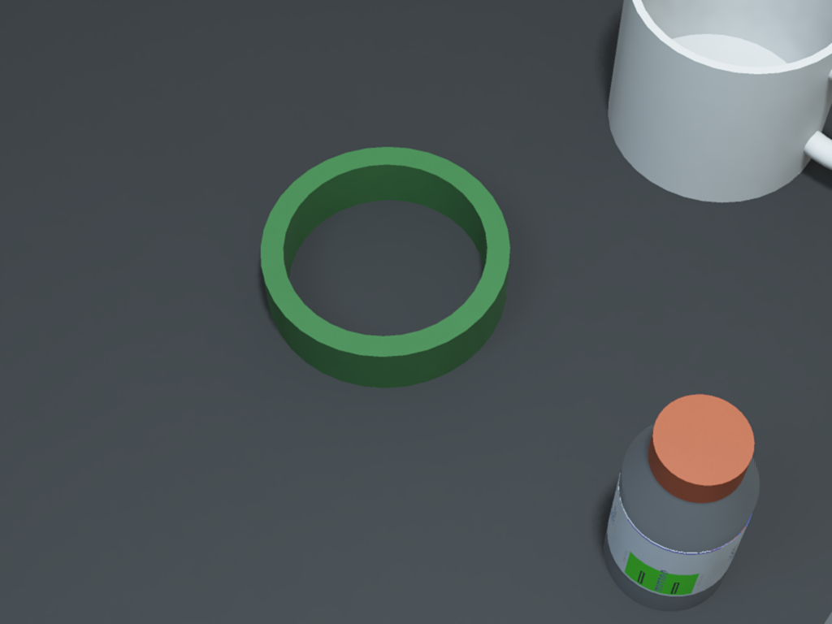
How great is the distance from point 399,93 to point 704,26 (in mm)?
131

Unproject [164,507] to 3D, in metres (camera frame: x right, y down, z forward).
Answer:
(-0.089, 0.069, 0.548)

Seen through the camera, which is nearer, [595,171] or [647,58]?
[647,58]

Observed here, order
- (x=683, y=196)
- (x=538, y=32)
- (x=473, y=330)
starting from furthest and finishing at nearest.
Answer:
(x=538, y=32), (x=683, y=196), (x=473, y=330)

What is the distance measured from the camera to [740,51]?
0.645 m

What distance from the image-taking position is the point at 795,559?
0.535m

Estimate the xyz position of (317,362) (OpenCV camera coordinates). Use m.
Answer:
(-0.036, 0.019, 0.570)

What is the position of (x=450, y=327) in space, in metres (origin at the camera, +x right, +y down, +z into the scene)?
(0.012, 0.006, 0.556)

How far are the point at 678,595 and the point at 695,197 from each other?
0.566ft

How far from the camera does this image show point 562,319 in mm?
585

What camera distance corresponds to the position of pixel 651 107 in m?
0.583

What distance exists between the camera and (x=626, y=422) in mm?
563

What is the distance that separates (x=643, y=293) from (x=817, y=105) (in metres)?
0.095

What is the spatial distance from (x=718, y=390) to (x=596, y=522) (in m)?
0.071

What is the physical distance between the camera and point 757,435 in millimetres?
559

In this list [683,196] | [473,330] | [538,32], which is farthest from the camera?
[538,32]

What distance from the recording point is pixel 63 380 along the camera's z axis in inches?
22.62

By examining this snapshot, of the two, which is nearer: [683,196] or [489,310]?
[489,310]

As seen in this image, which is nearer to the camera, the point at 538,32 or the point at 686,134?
the point at 686,134

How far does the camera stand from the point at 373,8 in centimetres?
66.5

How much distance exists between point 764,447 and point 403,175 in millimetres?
171

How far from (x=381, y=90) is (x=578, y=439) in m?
0.177

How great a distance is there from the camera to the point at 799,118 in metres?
0.573
